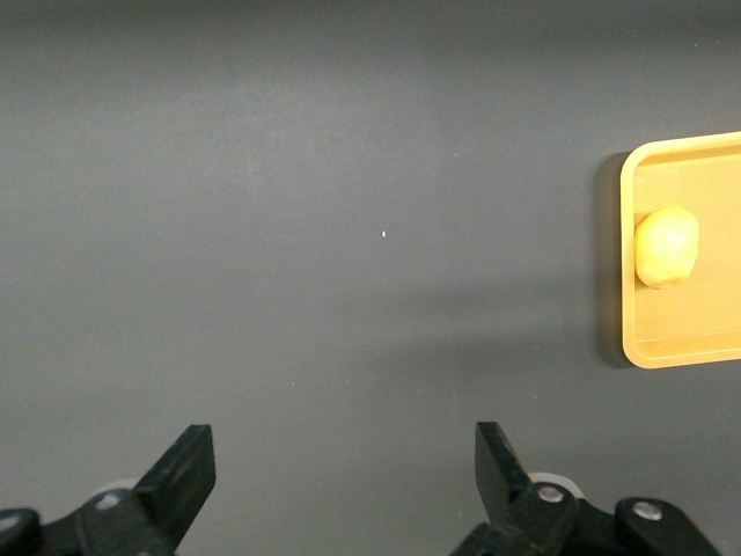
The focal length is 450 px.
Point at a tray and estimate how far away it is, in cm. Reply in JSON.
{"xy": [686, 323], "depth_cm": 55.5}
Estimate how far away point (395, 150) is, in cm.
51.8
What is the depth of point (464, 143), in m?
0.517
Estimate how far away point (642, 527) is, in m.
0.092
